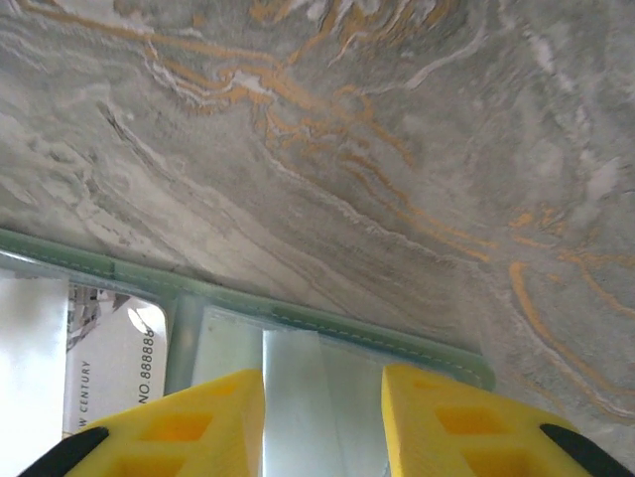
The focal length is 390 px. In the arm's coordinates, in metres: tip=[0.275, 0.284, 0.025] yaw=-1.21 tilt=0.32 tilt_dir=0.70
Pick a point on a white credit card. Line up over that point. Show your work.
White credit card: pixel (117, 340)
Where the gripper would land: (326, 367)
Gap right in the picture ≈ -0.055 m
Gap up in the picture ≈ 0.008 m
Picture right, in the arm's axes = (cos(yaw), sin(yaw)) = (cos(-1.21), sin(-1.21)) = (0.353, -0.936)
Picture up, in the arm's axes = (-sin(yaw), cos(yaw)) = (0.936, 0.353)
Move = gap right · picture right + gap up · picture up = -0.055 · (0.353, -0.936) + 0.008 · (0.936, 0.353) = (-0.012, 0.054) m
Goal = tip + move = (0.275, 0.284) + (-0.012, 0.054) = (0.263, 0.338) m
Distance to move = √((-0.012)² + 0.054²) = 0.055 m
Lined up before the move (within 0.02 m)? 0.055 ≥ 0.02, so no
